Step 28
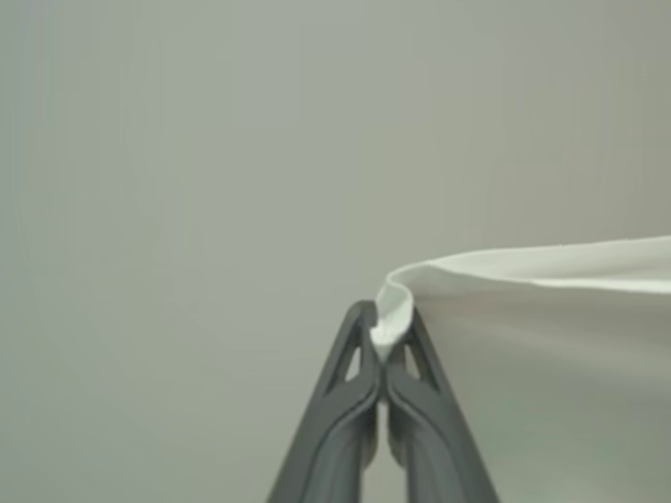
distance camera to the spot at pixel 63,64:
12.4 in.
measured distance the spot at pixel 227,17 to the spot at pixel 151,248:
6.0 in.
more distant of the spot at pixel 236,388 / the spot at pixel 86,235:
The spot at pixel 236,388.
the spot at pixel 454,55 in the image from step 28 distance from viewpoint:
13.7 in.
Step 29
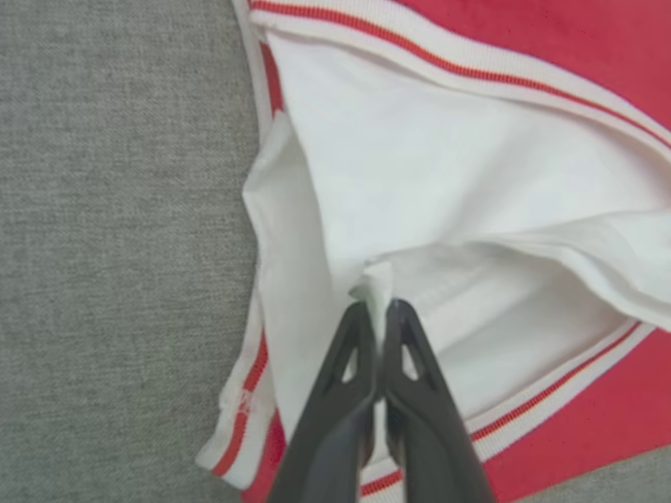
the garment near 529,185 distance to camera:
5.8 in.
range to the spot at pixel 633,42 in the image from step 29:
7.0 in.
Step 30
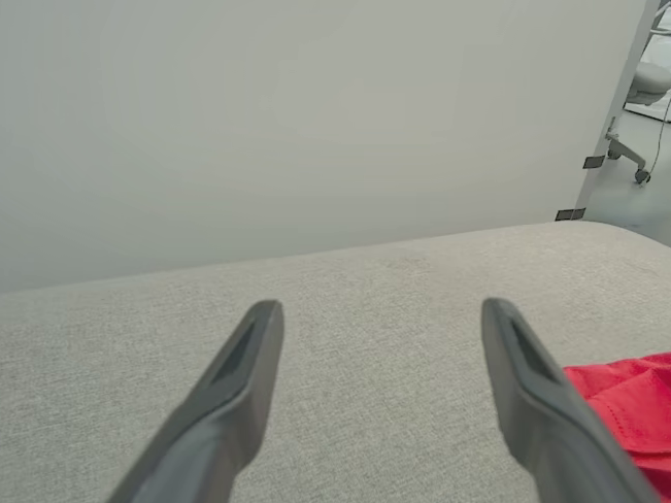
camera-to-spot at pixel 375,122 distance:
23.3 in.
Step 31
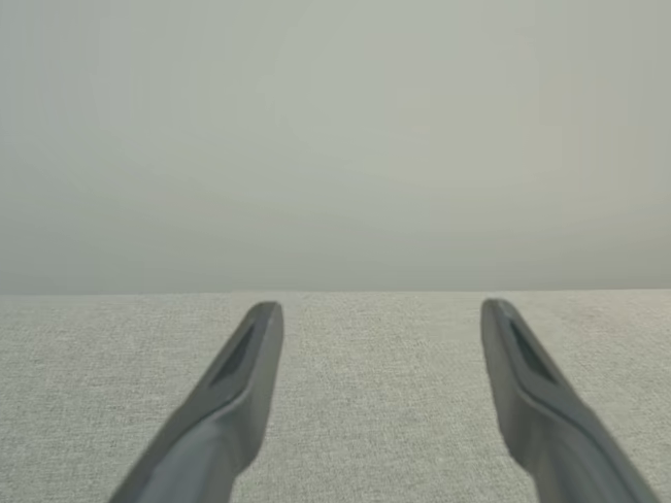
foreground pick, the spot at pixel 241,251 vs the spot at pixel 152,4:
The spot at pixel 152,4.
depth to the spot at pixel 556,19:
21.3 in.
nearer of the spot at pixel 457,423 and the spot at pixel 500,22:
The spot at pixel 457,423.
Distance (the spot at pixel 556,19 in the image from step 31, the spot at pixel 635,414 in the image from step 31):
16.9 in.
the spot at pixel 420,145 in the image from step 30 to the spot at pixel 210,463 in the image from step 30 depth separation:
22.4 in.
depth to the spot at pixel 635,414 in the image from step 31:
12.0 in.
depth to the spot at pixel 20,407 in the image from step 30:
10.2 in.
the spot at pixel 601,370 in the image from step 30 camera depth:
11.3 in.
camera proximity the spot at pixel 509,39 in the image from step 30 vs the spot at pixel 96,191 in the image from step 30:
The spot at pixel 96,191 in the image from step 30.
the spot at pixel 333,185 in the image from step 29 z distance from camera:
5.2 in.
